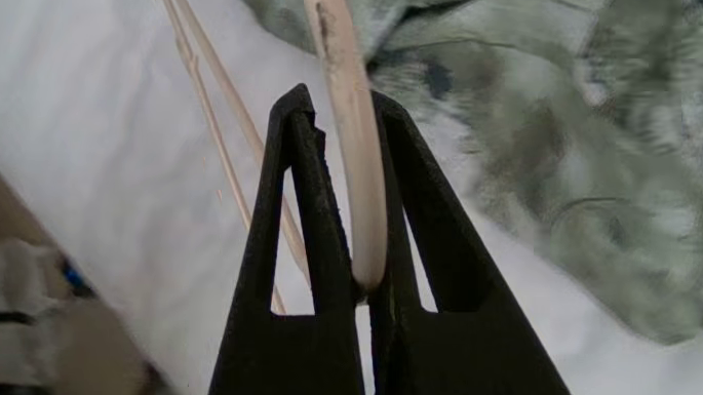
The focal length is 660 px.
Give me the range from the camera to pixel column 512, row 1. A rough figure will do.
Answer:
About 29 cm from the camera.
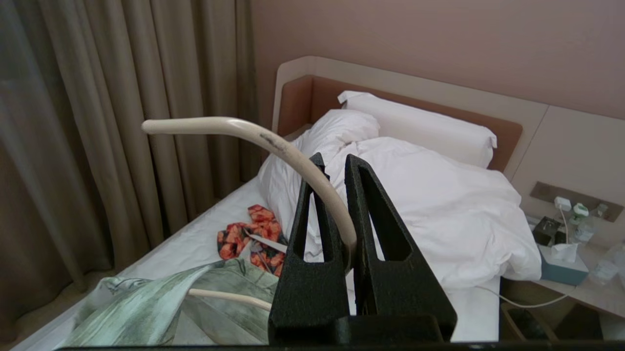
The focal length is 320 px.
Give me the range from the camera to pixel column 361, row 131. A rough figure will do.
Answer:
About 126 cm from the camera.
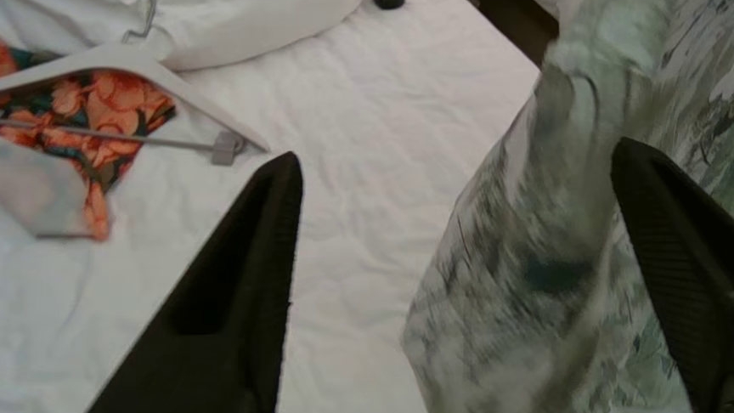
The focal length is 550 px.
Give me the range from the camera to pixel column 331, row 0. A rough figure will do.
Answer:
About 92 cm from the camera.
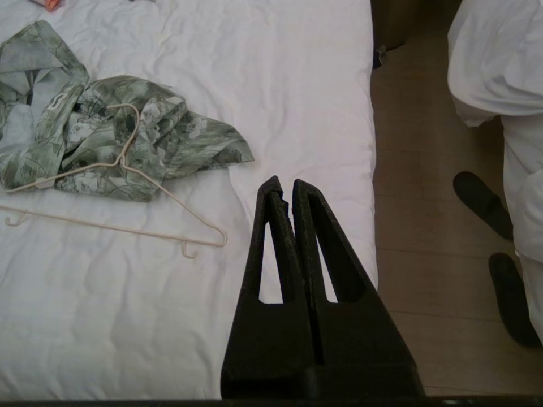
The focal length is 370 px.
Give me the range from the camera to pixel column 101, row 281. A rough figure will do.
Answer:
About 55 cm from the camera.
